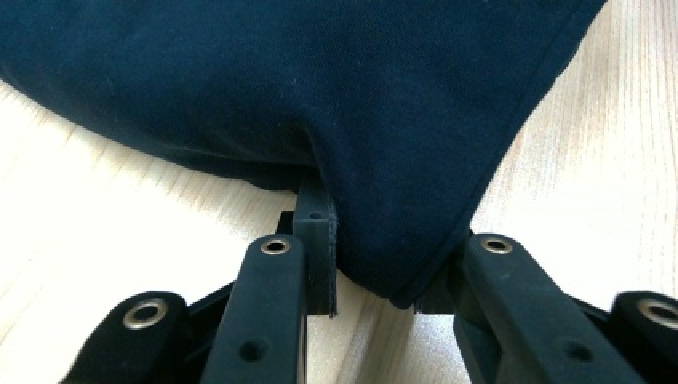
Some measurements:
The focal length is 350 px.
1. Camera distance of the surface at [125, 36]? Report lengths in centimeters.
Approximately 10.4 centimeters
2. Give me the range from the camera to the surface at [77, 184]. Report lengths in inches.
Approximately 4.9 inches
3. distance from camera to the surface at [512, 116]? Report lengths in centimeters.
Approximately 6.8 centimeters
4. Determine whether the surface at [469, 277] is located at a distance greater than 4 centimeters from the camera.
Yes
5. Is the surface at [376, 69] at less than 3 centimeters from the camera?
No
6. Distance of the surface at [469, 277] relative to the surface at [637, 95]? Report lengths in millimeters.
Approximately 128 millimeters
